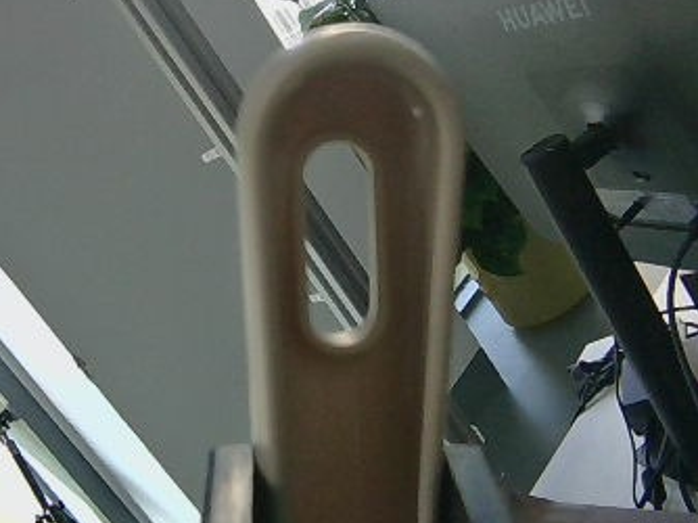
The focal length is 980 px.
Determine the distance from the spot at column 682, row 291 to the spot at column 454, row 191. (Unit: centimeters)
95.8 cm
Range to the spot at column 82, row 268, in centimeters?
174.1 cm
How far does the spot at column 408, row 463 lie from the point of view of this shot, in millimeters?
151 mm
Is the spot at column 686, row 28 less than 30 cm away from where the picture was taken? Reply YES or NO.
NO
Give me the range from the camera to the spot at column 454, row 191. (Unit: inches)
5.6 in
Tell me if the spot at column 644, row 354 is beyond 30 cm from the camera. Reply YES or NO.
YES
